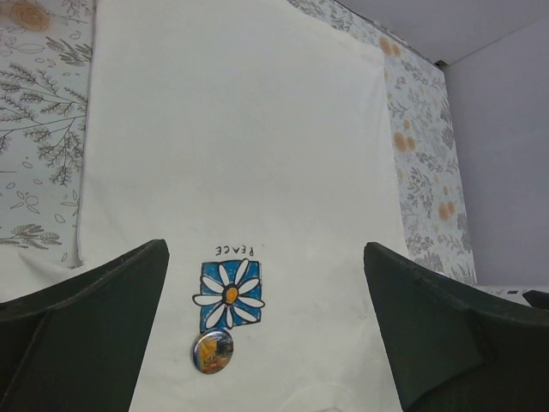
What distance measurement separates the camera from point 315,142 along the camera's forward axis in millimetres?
480

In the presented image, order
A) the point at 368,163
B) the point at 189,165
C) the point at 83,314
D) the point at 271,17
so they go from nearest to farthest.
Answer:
1. the point at 83,314
2. the point at 189,165
3. the point at 271,17
4. the point at 368,163

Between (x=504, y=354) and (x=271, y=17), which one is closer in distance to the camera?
(x=504, y=354)

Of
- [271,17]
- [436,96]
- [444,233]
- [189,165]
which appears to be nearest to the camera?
[189,165]

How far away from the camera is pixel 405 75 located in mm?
694

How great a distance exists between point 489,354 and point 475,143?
863 mm

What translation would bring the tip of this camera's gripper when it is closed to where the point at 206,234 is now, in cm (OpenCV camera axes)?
(-6.3, 0.9, 20.3)

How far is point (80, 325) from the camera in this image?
0.271 ft

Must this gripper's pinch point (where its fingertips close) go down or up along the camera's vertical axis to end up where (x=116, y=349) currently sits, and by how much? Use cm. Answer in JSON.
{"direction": "down", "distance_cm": 2.5}

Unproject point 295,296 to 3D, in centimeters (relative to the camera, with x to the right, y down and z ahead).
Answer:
(3.4, 10.6, 40.9)

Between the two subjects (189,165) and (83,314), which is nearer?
(83,314)

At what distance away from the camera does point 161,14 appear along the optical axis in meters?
0.369

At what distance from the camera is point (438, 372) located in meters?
0.086

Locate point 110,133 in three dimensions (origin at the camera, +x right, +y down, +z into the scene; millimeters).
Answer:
(-147, -70, 312)

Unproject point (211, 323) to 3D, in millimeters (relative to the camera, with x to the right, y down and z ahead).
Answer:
(-57, 115, 338)

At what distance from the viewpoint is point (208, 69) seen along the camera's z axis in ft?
1.289

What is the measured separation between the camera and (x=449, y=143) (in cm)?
76.5

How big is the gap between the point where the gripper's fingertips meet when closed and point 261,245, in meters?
0.243

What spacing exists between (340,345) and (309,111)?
32.6 centimetres

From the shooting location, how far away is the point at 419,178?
65.3cm

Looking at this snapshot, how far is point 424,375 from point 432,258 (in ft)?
1.962

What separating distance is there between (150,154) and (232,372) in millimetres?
234

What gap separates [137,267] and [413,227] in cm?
57.8

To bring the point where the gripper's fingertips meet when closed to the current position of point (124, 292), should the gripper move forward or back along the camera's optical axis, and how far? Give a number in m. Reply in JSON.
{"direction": "back", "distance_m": 0.042}

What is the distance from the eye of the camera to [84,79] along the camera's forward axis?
307mm

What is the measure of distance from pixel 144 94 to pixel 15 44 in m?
0.108

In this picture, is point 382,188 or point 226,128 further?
point 382,188
